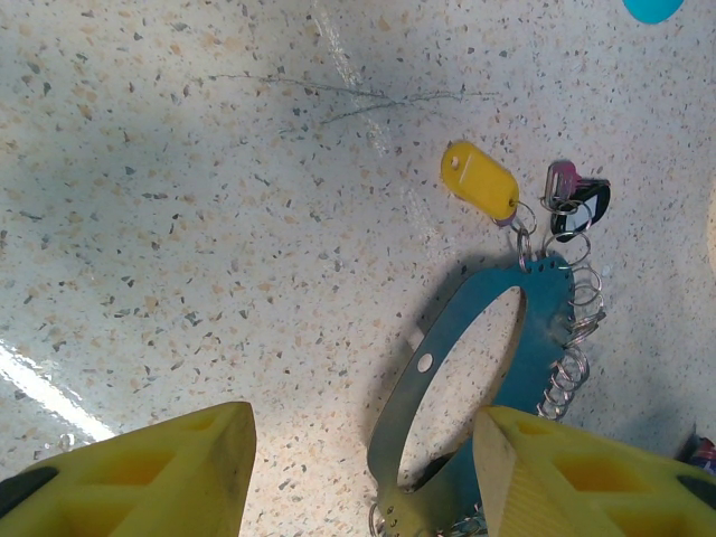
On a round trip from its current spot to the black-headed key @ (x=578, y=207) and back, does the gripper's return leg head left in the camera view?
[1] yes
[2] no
1
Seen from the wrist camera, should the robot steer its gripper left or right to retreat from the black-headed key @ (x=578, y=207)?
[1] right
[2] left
2
